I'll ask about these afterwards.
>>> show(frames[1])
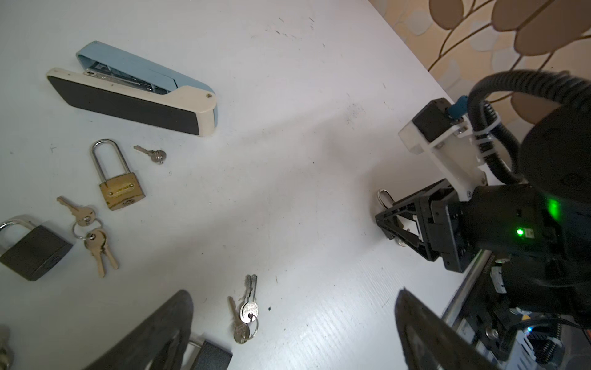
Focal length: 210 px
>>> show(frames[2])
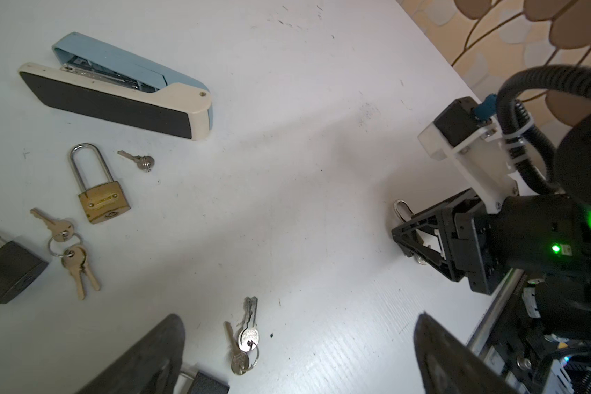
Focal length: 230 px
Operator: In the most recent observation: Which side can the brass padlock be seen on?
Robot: left
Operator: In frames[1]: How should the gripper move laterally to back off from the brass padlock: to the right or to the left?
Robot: right
